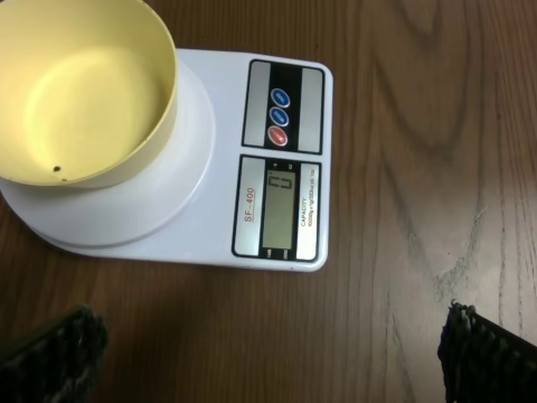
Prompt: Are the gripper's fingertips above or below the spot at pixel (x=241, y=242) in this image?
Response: below

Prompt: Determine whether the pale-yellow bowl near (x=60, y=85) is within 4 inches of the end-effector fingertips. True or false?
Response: false

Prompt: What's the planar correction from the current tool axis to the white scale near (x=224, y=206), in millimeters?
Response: left by 33 millimeters, down by 35 millimeters

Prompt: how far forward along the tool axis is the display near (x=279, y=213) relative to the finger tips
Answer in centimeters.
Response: 14.1 centimeters

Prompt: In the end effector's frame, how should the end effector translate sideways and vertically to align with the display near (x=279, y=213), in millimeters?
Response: right by 3 millimeters, down by 40 millimeters

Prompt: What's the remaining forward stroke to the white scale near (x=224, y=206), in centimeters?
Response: 14.0 centimeters

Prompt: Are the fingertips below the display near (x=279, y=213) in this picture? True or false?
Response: true

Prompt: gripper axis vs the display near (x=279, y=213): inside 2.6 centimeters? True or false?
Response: false

